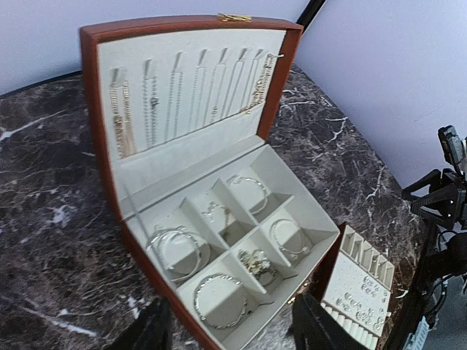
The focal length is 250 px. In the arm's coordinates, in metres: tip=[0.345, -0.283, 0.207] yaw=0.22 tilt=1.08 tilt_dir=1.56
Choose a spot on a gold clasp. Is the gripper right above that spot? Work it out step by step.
Gold clasp: pixel (226, 17)
Spot straight below the gripper: (162, 319)
Gap right in the picture ≈ -0.018 m (as if seen from straight overhead; perspective puts the point's pixel right of the landing spot)
Gap up in the picture ≈ 0.181 m
Picture right, in the arm's axes = (cos(yaw), sin(yaw)) = (cos(0.22), sin(0.22)) = (0.976, 0.218)
Picture up, in the arm's axes = (-sin(yaw), cos(yaw)) = (-0.218, 0.976)
Move = gap right * picture right + gap up * picture up = -0.018 * (0.976, 0.218) + 0.181 * (-0.218, 0.976) = (-0.057, 0.173) m
New position = tip + move = (0.345, -0.283) + (-0.057, 0.173) = (0.288, -0.110) m
Length of the move = sqrt((-0.057)^2 + 0.173^2) = 0.182 m
Lined up (within 0.02 m)? 0.182 >= 0.02, so no
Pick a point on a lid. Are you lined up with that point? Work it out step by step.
Lid: pixel (184, 89)
Spot straight below the gripper: (162, 319)
Gap right in the picture ≈ -0.029 m (as if seen from straight overhead; perspective puts the point's pixel right of the landing spot)
Gap up in the picture ≈ 0.171 m
Picture right, in the arm's axes = (cos(yaw), sin(yaw)) = (cos(0.22), sin(0.22)) = (0.976, 0.218)
Picture up, in the arm's axes = (-sin(yaw), cos(yaw)) = (-0.218, 0.976)
Move = gap right * picture right + gap up * picture up = -0.029 * (0.976, 0.218) + 0.171 * (-0.218, 0.976) = (-0.066, 0.161) m
New position = tip + move = (0.345, -0.283) + (-0.066, 0.161) = (0.279, -0.122) m
Length of the move = sqrt((-0.066)^2 + 0.161^2) = 0.174 m
Lined up (within 0.02 m)? 0.174 >= 0.02, so no
